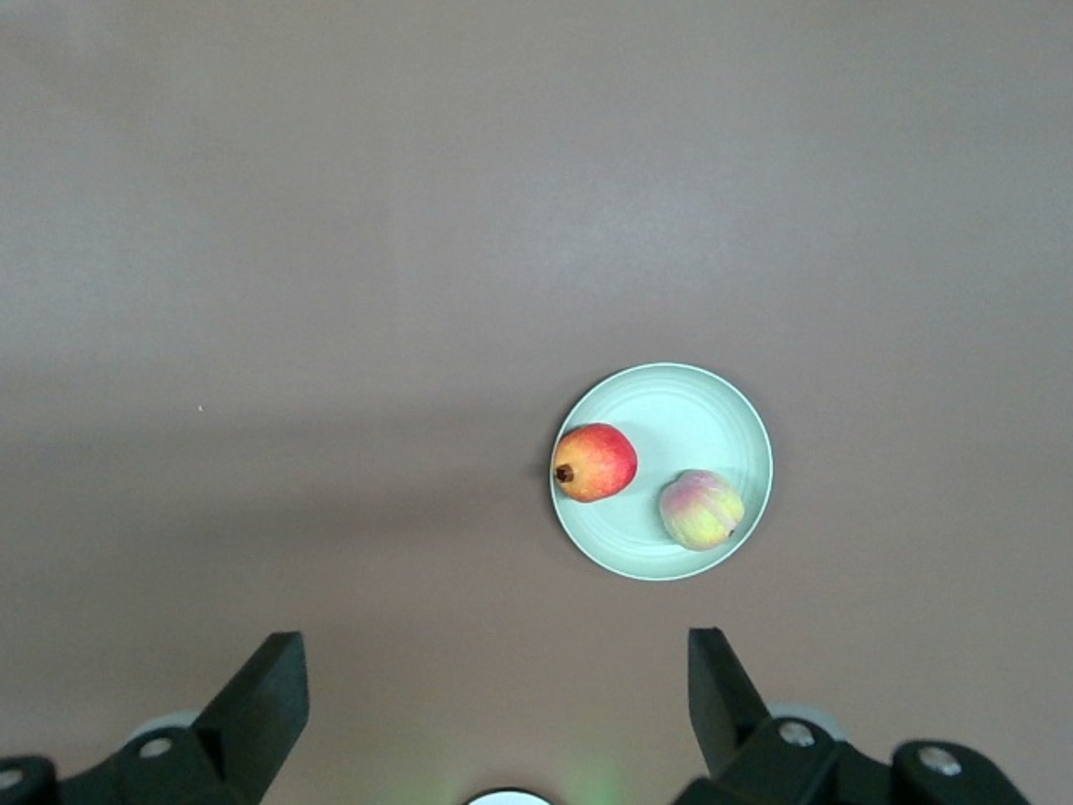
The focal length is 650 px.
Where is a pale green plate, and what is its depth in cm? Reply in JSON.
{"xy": [688, 420], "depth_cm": 66.2}
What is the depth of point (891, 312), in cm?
65.5
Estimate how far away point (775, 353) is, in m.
0.659
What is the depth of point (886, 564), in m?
0.693
